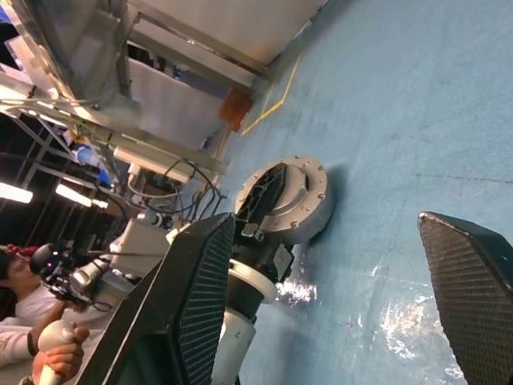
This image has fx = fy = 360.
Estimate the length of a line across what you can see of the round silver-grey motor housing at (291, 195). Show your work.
Physical size ~ 8.4 cm
Opposite edges: (265, 232), (316, 160)
Apparent size = sqrt((316 - 265)**2 + (232 - 160)**2) = 88 px
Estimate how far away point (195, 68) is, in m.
0.972
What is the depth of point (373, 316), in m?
0.232
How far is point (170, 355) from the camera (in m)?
0.061
